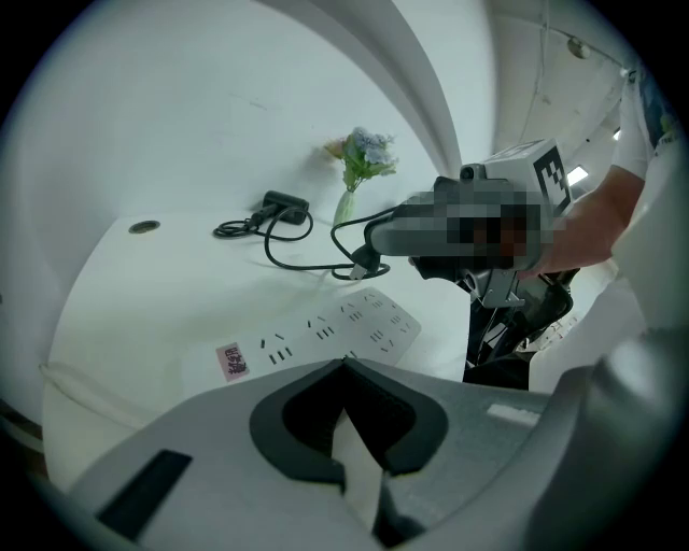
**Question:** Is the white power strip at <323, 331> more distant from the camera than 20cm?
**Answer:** No

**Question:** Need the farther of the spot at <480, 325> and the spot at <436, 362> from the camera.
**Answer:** It's the spot at <480, 325>.

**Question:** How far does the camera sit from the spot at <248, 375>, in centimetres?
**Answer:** Somewhere near 9.0cm.

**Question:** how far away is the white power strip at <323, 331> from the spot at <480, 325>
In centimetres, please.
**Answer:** My estimate is 115.7cm.

